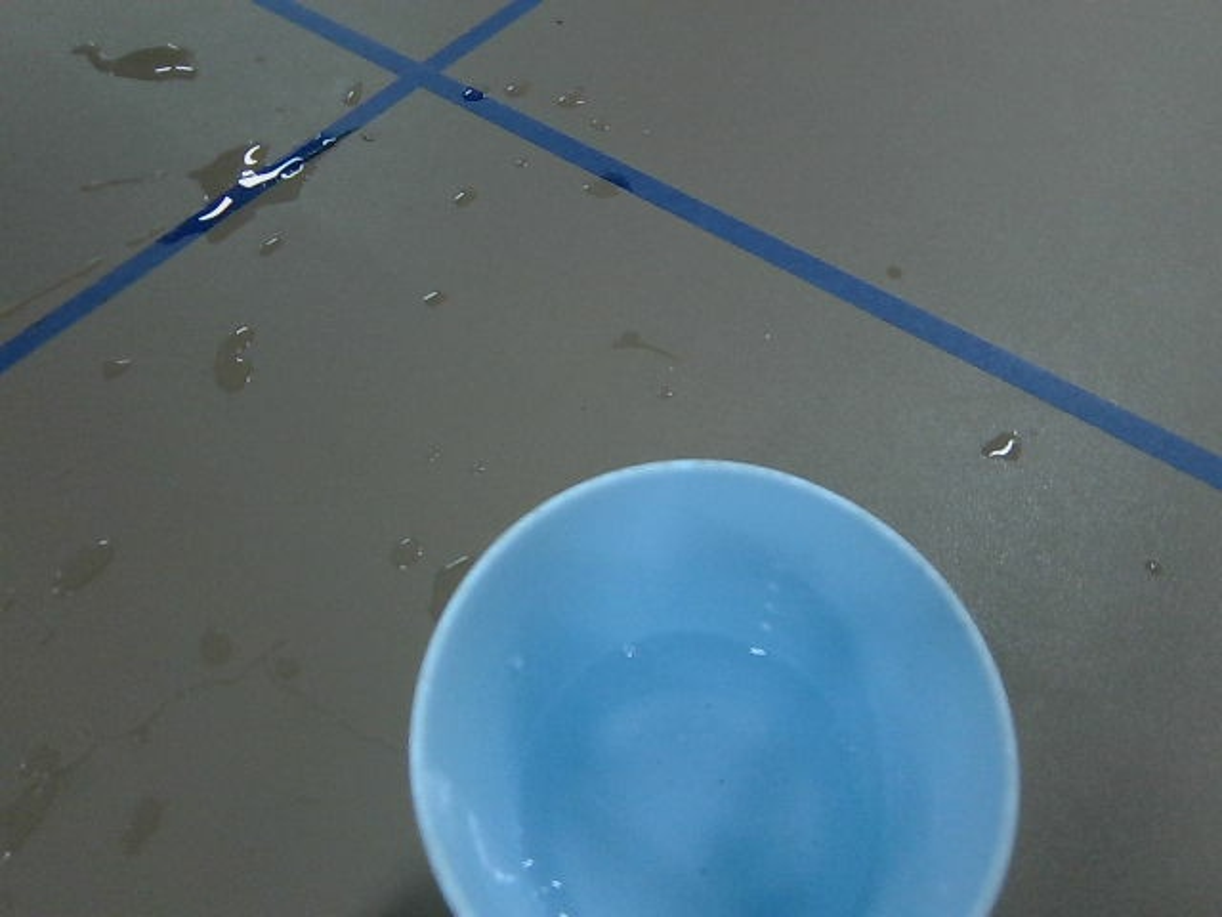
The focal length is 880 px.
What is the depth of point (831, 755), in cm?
17.1
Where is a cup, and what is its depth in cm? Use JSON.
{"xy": [709, 707], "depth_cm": 18.3}
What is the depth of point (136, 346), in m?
0.263
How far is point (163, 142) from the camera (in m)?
0.316
